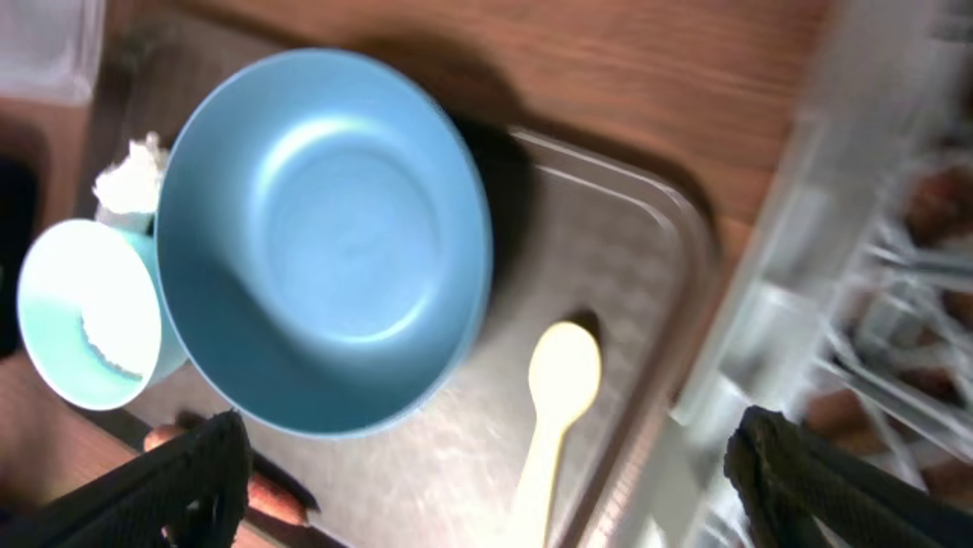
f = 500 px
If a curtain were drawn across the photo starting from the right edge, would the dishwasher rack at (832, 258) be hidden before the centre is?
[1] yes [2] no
1
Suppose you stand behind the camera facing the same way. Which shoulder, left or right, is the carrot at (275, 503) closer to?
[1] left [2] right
1
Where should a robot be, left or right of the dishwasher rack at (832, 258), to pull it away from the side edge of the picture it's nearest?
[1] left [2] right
1
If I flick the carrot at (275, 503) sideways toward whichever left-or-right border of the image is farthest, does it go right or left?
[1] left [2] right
2
